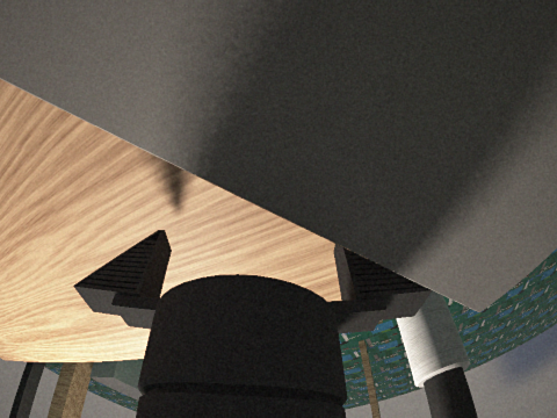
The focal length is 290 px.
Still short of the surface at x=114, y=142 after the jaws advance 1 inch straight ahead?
No
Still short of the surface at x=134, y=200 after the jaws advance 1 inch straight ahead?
No
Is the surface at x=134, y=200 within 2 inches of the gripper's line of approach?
No
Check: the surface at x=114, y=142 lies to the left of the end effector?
Yes
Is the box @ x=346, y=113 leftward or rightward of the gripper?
right
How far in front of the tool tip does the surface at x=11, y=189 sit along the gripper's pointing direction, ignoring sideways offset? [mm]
11
